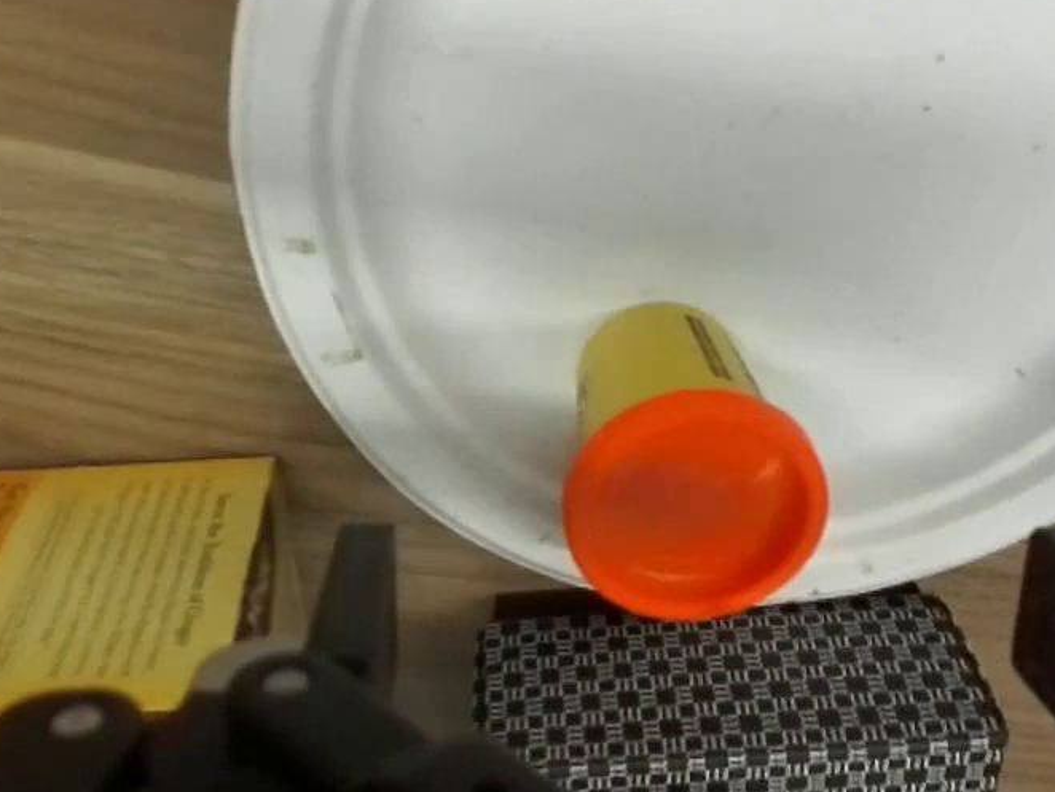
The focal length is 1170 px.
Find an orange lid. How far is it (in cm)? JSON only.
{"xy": [695, 488], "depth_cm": 21.9}
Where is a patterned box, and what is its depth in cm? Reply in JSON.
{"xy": [800, 711], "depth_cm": 26.0}
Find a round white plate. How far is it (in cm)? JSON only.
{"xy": [936, 93], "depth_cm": 23.2}
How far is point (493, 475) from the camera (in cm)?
26.2
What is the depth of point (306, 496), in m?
0.29
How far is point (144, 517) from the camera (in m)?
0.26
